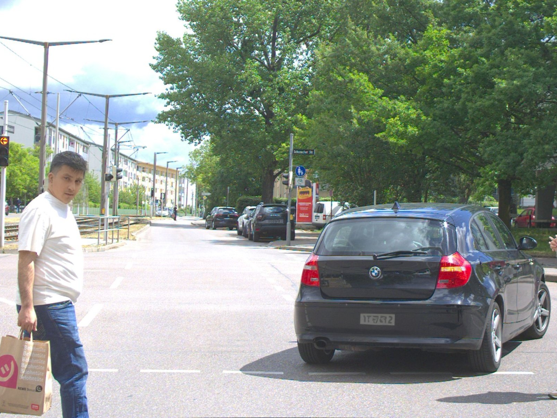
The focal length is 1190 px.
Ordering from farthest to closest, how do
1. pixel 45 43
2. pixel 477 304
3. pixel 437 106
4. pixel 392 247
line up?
pixel 45 43, pixel 437 106, pixel 392 247, pixel 477 304

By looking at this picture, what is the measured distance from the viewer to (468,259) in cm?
953

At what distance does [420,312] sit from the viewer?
9.32m

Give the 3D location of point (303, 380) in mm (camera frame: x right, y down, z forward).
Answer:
(201, 1385, 9709)

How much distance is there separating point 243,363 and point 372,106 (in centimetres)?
3911

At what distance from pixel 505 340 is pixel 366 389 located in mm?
1376

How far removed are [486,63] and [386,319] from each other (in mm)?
34818

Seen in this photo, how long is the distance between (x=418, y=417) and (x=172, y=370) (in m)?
2.81

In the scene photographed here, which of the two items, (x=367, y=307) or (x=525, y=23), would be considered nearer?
(x=367, y=307)

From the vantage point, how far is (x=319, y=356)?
10.1 meters

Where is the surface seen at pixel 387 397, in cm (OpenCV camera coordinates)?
(82, 140, 894)

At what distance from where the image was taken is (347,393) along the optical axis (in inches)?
359

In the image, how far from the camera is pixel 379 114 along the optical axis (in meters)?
44.1

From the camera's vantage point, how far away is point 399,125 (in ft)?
139

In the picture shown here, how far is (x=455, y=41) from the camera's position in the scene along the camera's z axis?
44808mm

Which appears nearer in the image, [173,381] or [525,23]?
[173,381]

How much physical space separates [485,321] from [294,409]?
1872mm

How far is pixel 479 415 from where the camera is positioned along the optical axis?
8.28 m

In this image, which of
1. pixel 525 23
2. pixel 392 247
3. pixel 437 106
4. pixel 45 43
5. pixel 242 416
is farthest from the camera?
pixel 45 43

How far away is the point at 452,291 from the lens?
951 cm

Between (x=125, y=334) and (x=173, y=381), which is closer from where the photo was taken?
(x=173, y=381)

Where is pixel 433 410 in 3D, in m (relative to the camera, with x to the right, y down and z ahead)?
(1.09, 1.40, 8.38)

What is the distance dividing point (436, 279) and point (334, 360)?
151cm
